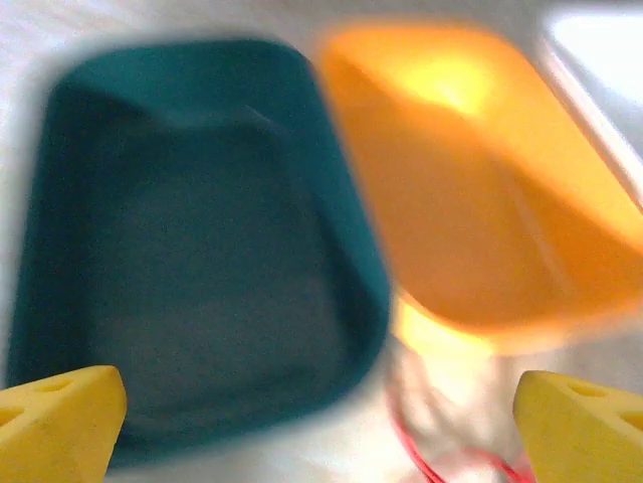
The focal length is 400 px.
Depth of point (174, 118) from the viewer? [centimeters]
29.7
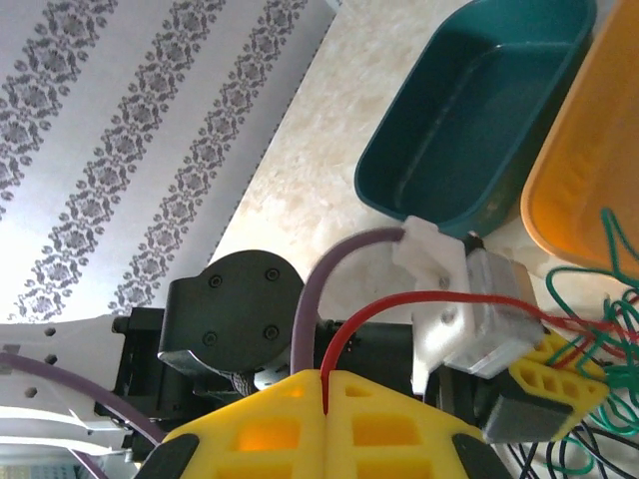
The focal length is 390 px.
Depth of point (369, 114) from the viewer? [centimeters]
55.9
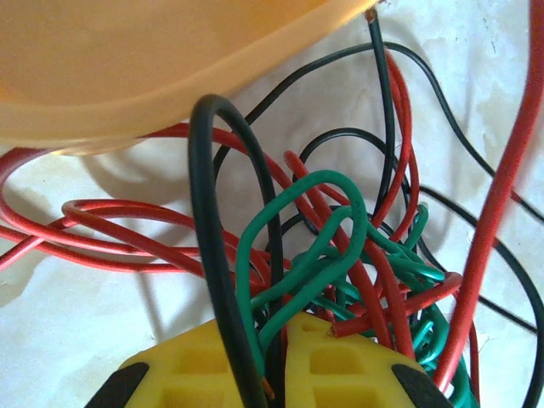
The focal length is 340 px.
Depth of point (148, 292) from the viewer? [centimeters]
11.5
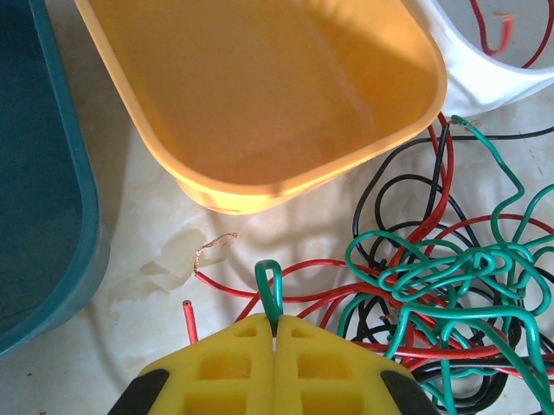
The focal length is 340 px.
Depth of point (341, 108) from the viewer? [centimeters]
23.7
